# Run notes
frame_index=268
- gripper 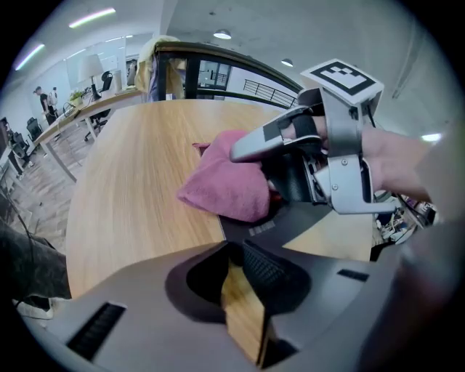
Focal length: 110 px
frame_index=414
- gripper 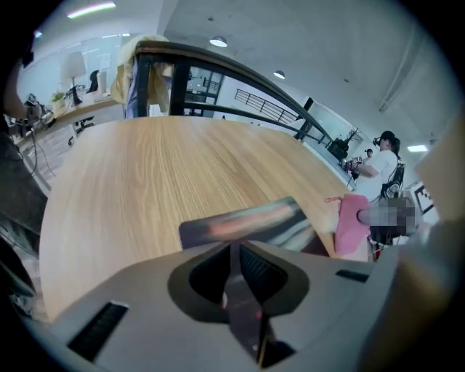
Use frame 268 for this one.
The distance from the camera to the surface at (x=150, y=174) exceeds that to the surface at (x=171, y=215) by 0.9 in.
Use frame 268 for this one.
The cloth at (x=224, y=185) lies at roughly 4.4 in from the camera.
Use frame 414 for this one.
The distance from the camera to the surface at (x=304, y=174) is 14.0 in.
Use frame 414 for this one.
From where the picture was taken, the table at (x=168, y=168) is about 6.8 in away.
